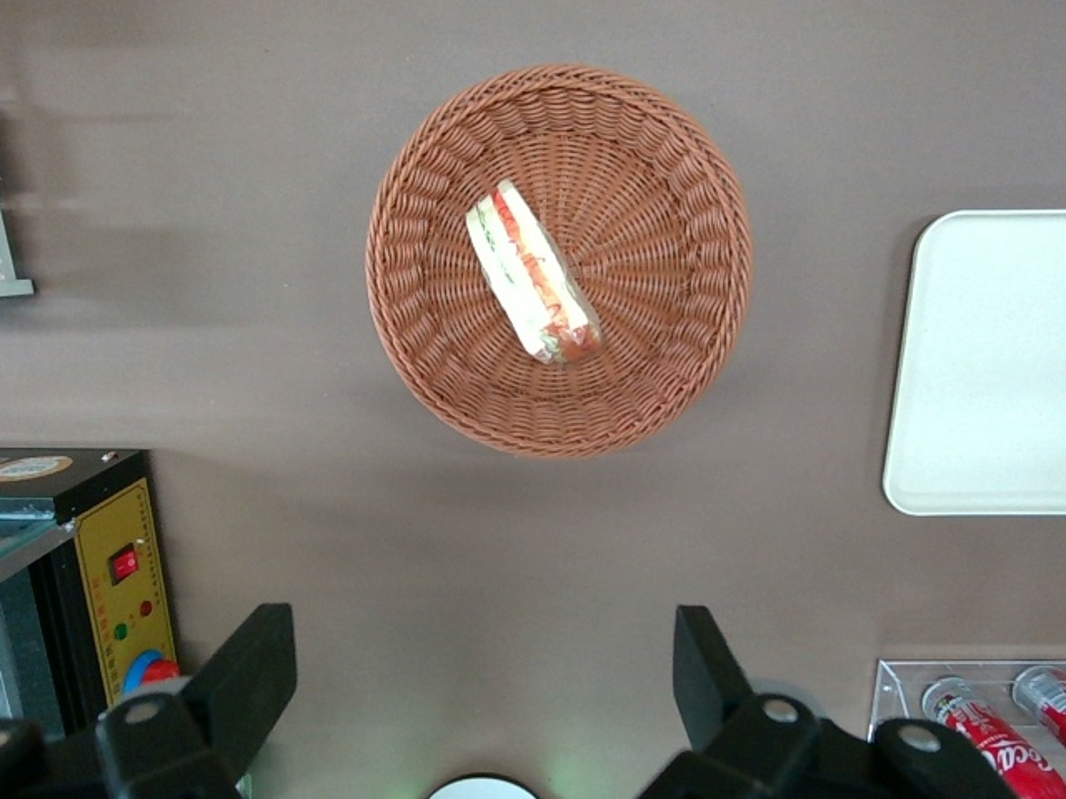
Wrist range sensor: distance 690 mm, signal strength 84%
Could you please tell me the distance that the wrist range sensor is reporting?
690 mm
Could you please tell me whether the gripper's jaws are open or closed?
The gripper's jaws are spread open.
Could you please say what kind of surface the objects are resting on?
They are resting on a plain, smooth grey surface.
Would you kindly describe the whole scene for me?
A round woven basket holding a wrapped sandwich sits on a plain grey surface, with a pale rectangular tray to its right. At the lower left is a black machine with a yellow control panel, and at the lower right a clear container holds red cans. Two dark gripper jaws reach in from the bottom of the view.
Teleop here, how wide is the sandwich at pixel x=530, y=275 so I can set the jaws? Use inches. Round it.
roughly 2 inches
